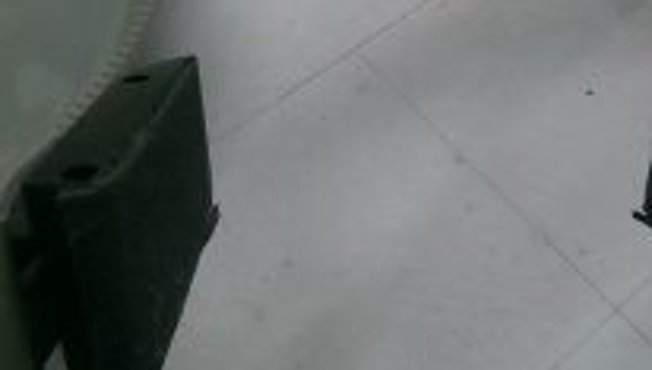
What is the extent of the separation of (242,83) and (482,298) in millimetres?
82

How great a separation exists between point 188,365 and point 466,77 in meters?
0.097

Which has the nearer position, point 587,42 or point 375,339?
point 375,339

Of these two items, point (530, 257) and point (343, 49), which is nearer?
point (530, 257)

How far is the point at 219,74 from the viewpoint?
0.598 ft

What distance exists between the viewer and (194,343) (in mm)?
151

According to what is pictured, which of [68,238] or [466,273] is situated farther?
[466,273]

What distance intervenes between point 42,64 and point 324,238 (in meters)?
0.091

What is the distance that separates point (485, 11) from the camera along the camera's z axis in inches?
7.26

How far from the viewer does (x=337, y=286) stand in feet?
0.504

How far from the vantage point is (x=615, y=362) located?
14.1 centimetres

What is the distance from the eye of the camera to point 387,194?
163 mm

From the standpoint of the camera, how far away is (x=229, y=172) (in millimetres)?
169

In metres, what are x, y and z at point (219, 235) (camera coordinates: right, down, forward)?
(-0.024, 0.012, 0.161)

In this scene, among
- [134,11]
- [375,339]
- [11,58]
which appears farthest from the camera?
[11,58]

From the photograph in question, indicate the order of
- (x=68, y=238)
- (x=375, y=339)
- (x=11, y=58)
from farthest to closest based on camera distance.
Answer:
1. (x=11, y=58)
2. (x=375, y=339)
3. (x=68, y=238)

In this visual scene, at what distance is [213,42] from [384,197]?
0.065 m

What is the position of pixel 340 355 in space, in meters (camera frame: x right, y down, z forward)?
(0.003, 0.036, 0.147)

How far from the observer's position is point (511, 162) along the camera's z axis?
0.163 meters

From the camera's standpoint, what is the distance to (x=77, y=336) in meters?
0.082

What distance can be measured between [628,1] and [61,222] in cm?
16.3

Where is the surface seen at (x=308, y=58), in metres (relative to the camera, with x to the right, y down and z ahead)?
(-0.004, -0.034, 0.182)

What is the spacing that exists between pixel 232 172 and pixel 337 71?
1.52 inches
